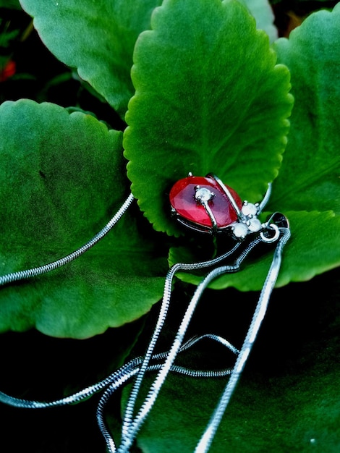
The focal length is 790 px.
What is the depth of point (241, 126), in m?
0.18
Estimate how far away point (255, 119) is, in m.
0.18
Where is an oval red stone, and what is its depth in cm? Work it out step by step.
Pixel: (197, 208)
Endpoints: (170, 191), (236, 213)
Span in the image = sqrt((236 - 170)^2 + (213 - 191)^2) = 70 px
Physical span: about 1.5 cm
Distance from the camera = focal length * physical span / span in the image = 790 * 1.5 / 70 = 16.9 cm
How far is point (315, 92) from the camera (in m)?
0.19
